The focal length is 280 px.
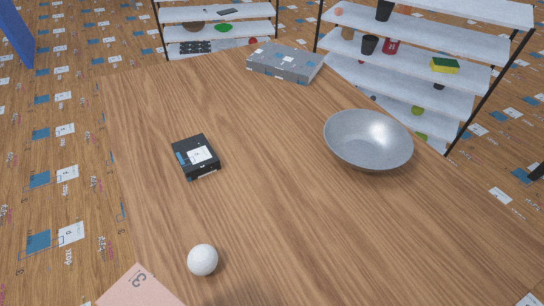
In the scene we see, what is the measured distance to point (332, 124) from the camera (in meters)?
0.59

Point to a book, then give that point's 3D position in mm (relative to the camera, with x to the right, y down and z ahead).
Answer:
(285,63), at (37, -245, 771)

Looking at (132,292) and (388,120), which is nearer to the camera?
(132,292)

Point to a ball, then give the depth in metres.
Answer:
(202,260), 0.383 metres

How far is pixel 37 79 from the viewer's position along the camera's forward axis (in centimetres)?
196.1

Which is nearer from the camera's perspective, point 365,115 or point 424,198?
point 424,198

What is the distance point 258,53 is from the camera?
0.81 metres

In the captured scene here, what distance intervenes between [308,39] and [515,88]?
161.2cm

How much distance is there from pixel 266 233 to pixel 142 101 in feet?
1.51

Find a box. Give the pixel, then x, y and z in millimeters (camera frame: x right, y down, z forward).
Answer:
(196,156), at (-142, 7, 530)

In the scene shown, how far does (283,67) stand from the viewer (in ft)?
2.48

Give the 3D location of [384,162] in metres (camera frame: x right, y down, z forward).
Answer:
(0.224, 0.019, 0.560)

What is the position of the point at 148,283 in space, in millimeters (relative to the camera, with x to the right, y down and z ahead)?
(-101, 107, 231)

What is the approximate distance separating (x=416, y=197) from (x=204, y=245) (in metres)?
0.38

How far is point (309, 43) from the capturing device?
2449 millimetres

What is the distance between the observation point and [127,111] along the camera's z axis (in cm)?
66.0

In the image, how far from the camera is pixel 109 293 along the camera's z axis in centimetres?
22.5

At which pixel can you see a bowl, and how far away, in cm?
[368, 140], 60.7 cm

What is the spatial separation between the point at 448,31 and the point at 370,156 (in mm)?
1103

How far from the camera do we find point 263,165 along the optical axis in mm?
556

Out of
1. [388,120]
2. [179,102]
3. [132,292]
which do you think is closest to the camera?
[132,292]
